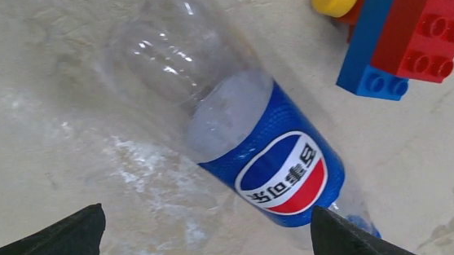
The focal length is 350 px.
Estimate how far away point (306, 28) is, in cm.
20.5
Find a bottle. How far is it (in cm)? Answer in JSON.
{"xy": [185, 73], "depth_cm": 19.5}
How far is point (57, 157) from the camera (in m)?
0.195
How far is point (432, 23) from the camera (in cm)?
14.7
